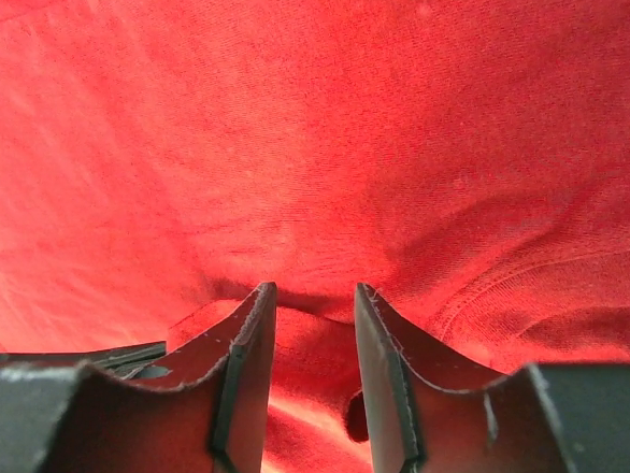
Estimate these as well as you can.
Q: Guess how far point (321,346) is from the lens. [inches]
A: approx. 6.9 in
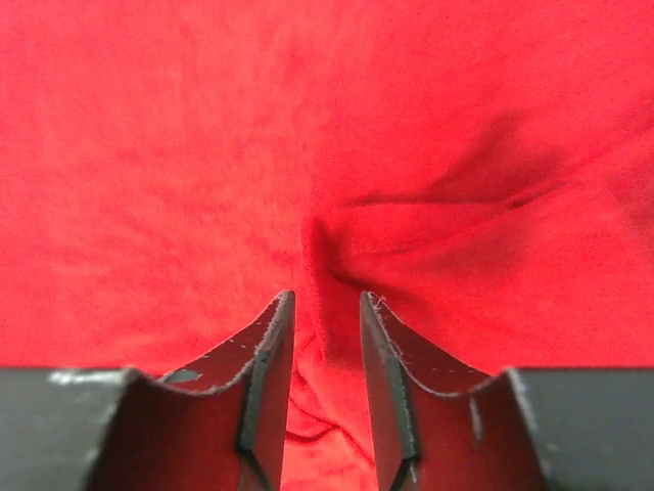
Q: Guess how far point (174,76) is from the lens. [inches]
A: approx. 9.0 in
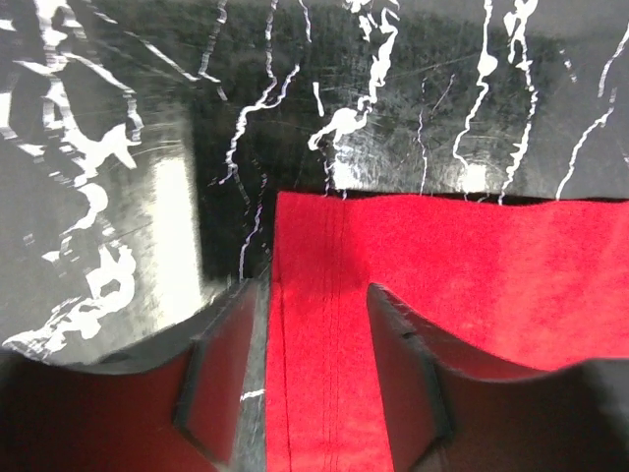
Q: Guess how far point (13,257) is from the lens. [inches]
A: approx. 5.5 in
